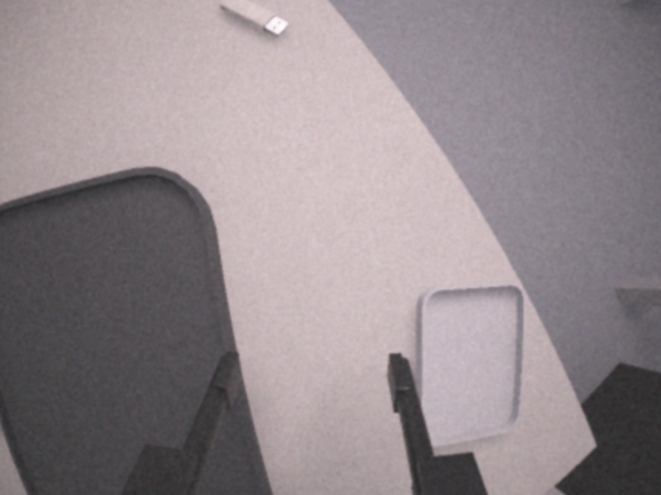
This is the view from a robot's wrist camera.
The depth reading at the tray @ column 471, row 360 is 22.8 centimetres.
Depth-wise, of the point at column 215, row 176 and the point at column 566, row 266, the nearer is the point at column 215, row 176.
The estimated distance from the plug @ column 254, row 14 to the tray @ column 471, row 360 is 27.4 centimetres.
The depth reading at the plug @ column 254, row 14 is 22.3 centimetres.
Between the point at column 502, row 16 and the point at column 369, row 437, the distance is 156.4 centimetres.
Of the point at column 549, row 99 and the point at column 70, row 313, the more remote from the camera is the point at column 549, row 99.
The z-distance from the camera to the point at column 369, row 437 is 22.3 centimetres.
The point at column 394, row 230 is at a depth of 23.1 centimetres.
